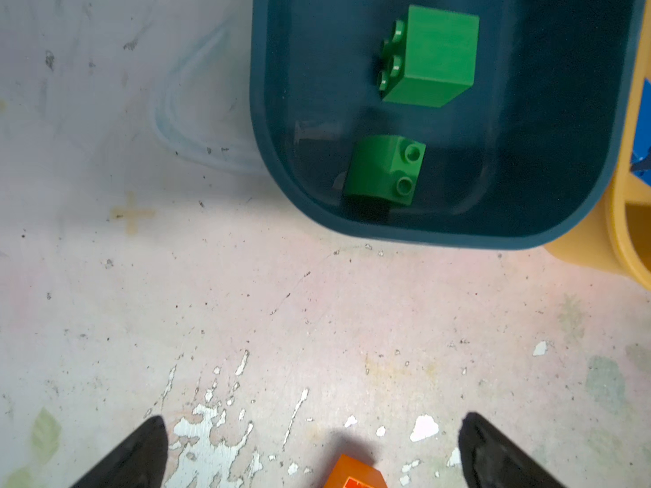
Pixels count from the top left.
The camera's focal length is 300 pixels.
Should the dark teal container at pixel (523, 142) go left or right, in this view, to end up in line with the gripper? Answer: left
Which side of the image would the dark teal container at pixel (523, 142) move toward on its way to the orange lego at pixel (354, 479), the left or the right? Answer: left
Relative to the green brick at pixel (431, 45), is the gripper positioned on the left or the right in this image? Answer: left
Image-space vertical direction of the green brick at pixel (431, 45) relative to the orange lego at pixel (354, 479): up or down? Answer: up
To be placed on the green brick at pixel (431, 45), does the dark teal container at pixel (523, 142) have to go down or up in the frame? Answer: up
